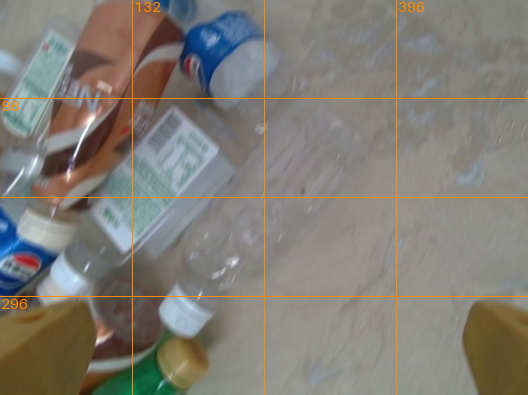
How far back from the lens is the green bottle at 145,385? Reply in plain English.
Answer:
The green bottle at 145,385 sits 22.2 cm from the camera.
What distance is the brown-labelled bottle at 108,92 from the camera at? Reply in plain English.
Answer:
The photo places the brown-labelled bottle at 108,92 at a depth of 22.0 cm.
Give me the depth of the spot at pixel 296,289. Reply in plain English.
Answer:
The depth of the spot at pixel 296,289 is 25.4 cm.
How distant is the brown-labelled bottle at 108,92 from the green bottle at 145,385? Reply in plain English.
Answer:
The 3D distance between the green bottle at 145,385 and the brown-labelled bottle at 108,92 comes to 17.3 cm.
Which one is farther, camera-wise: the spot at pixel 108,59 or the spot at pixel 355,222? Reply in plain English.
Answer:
Of the spot at pixel 108,59 and the spot at pixel 355,222, the camera is farther from the spot at pixel 355,222.
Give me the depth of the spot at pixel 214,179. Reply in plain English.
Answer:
The spot at pixel 214,179 appears at a camera distance of 25.3 cm.
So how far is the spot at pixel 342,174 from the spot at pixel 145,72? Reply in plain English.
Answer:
Measured point to point, the spot at pixel 342,174 and the spot at pixel 145,72 are 13.5 cm apart.
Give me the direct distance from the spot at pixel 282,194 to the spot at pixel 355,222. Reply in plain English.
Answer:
The distance from the spot at pixel 282,194 to the spot at pixel 355,222 is 7.0 cm.
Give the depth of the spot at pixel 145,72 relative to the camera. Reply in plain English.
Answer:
From where the picture was taken, the spot at pixel 145,72 is about 22.8 cm away.
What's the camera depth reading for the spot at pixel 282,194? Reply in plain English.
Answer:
From where the picture was taken, the spot at pixel 282,194 is about 20.9 cm away.
